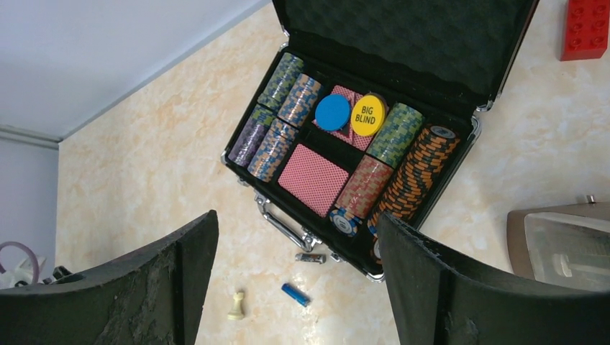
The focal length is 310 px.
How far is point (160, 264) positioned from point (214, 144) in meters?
0.481

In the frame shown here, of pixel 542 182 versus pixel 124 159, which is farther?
pixel 124 159

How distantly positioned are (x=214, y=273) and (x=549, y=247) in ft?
1.435

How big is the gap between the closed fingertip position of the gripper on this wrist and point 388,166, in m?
0.228

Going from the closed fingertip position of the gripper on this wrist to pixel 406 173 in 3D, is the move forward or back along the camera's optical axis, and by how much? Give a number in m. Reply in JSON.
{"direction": "forward", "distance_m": 0.191}

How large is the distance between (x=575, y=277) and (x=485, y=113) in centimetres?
20.2

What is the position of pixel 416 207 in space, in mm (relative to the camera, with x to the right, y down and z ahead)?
(121, 35, 336)

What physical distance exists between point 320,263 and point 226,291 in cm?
17.2

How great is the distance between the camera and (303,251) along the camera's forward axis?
431 mm

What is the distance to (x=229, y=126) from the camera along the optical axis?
1.764ft

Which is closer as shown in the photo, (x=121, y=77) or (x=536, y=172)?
(x=536, y=172)

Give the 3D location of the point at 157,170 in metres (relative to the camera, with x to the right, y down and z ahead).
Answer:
(-0.291, -0.008, 0.612)

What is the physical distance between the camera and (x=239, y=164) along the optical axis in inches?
18.02

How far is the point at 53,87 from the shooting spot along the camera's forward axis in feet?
2.214

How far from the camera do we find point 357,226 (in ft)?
1.207

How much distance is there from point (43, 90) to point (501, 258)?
0.903 metres

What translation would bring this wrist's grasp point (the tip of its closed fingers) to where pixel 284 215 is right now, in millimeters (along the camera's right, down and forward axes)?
(-26, 38, 303)

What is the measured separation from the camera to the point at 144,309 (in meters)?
0.079

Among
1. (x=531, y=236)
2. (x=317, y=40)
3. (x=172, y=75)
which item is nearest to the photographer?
(x=531, y=236)

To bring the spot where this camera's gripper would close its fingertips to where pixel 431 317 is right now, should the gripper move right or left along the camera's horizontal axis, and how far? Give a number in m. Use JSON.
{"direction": "right", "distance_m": 0.039}

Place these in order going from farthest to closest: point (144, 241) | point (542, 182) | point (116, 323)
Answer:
point (144, 241), point (542, 182), point (116, 323)

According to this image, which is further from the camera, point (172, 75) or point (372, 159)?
point (172, 75)

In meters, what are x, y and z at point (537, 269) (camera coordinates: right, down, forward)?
(0.189, 0.077, 0.250)

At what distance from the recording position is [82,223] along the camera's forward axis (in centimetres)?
71.4

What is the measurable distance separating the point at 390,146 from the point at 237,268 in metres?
0.296

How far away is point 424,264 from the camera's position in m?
0.091

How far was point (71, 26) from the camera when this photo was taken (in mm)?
547
